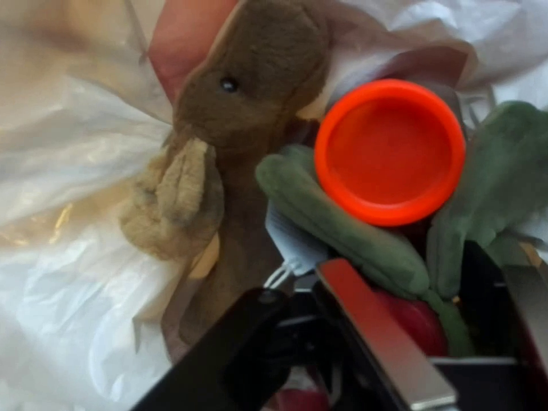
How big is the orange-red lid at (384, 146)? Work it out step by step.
True size ≈ 4.7 cm
Opposite edges: (338, 101), (442, 204)
Size in the image = √((442 − 338)² + (204 − 101)²) = 146 px
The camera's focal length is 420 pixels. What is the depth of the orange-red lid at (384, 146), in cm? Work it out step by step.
Depth = focal length × true size / size in the image = 420 × 4.7 / 146 = 13.5 cm
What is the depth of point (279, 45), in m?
0.14
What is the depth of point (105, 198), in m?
0.18
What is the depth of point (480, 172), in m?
0.13
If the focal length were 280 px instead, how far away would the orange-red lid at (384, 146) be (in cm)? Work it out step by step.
Depth = focal length × true size / size in the image = 280 × 4.7 / 146 = 9.0 cm
